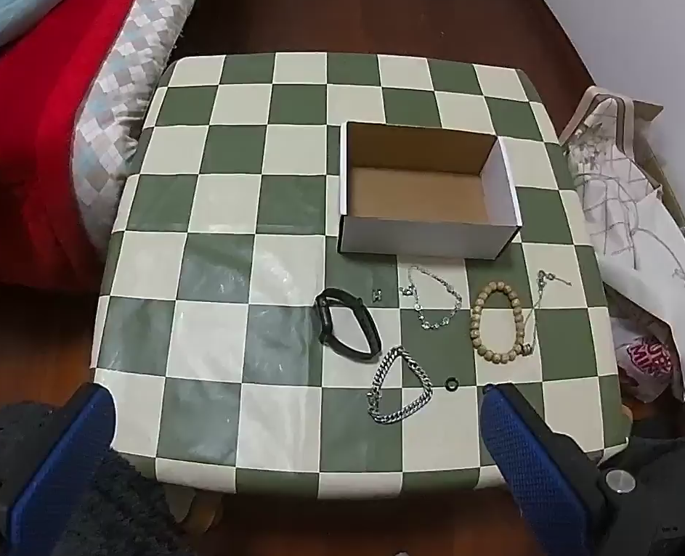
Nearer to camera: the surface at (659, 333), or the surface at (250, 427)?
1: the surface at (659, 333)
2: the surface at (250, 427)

2

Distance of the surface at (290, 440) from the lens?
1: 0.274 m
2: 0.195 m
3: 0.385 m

3

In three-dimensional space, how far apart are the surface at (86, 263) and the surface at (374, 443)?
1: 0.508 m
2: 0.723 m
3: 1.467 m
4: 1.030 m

1

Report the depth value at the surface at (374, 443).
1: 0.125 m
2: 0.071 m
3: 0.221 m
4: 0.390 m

4

